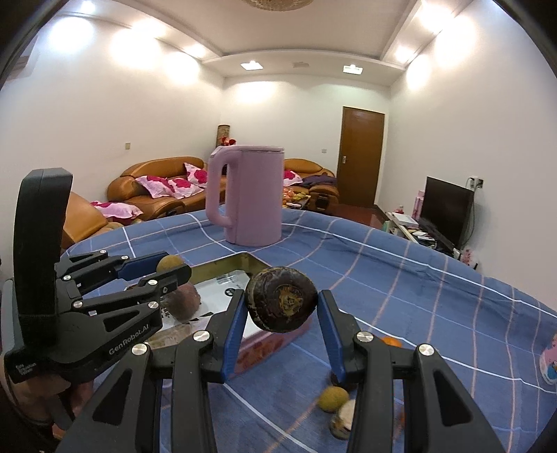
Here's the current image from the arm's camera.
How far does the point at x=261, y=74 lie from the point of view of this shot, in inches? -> 141.5 inches
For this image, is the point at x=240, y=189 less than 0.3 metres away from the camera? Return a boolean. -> false
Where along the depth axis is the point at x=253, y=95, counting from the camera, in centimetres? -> 380.4 centimetres
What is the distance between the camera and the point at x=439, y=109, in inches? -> 60.3 inches
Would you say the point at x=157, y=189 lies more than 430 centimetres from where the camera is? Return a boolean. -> false
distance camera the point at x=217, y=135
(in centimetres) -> 413.2 centimetres
